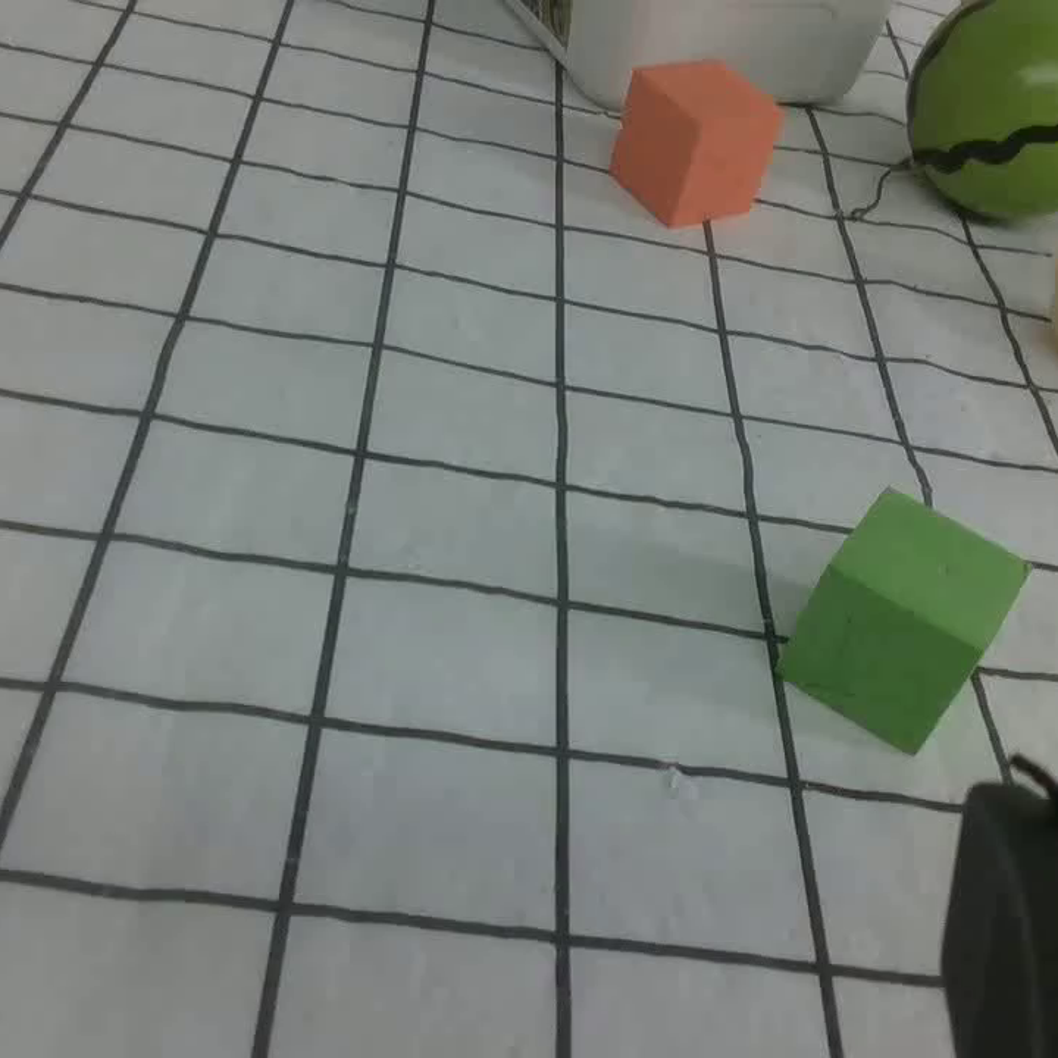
How wide is the green cube, for grasping purposes?
a. 3.4 centimetres b. 1.0 centimetres c. 1.9 centimetres d. 0.5 centimetres

a

